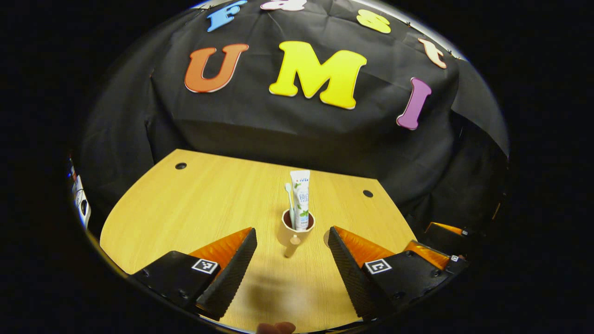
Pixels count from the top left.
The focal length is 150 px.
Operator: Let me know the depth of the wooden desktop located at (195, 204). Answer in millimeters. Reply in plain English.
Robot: The estimated depth of the wooden desktop located at (195, 204) from the camera is 352 millimeters.
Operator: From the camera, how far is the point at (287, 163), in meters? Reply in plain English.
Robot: In camera coordinates, the point at (287, 163) has a depth of 0.655 meters.
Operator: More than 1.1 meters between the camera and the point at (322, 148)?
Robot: no
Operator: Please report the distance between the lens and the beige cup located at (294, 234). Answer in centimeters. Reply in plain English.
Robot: The distance from the camera to the beige cup located at (294, 234) is 27.8 centimeters.
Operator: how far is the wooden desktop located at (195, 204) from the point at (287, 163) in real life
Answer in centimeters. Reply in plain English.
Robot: Measured in 3D, the distance from the point at (287, 163) to the wooden desktop located at (195, 204) is 42.5 centimeters.
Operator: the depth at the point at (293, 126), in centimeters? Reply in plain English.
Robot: In this image, the depth of the point at (293, 126) is roughly 55.7 centimeters.
